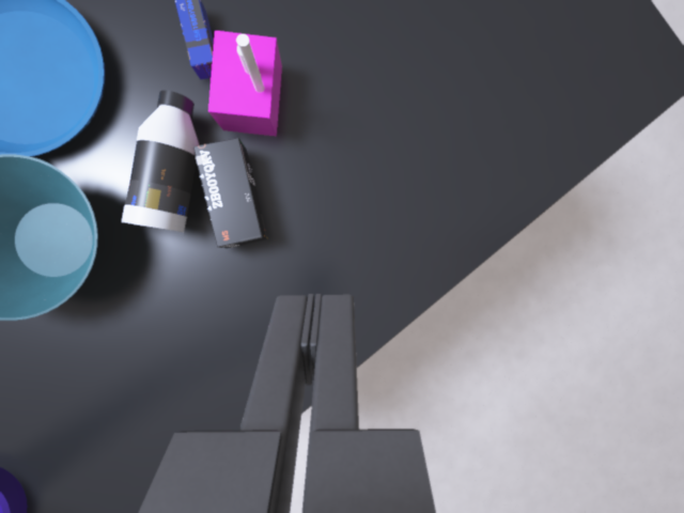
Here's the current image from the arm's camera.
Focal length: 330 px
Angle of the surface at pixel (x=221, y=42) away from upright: 90 degrees
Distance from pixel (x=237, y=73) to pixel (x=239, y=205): 5 in
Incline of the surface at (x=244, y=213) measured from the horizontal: 0 degrees
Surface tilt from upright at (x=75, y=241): 90 degrees
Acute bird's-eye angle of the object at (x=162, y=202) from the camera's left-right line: 80 degrees
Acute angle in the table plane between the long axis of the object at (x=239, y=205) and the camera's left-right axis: 77 degrees
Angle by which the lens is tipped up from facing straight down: 4 degrees
